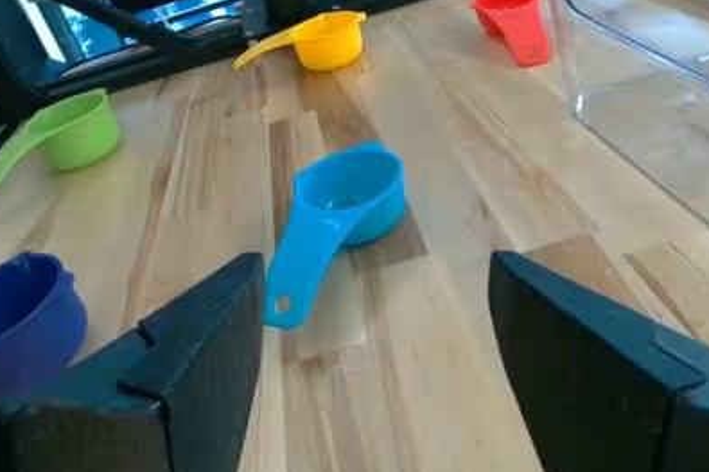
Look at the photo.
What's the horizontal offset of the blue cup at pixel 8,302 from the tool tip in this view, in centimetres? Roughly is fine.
20 cm left
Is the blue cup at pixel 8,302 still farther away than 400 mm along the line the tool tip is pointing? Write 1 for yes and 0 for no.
0
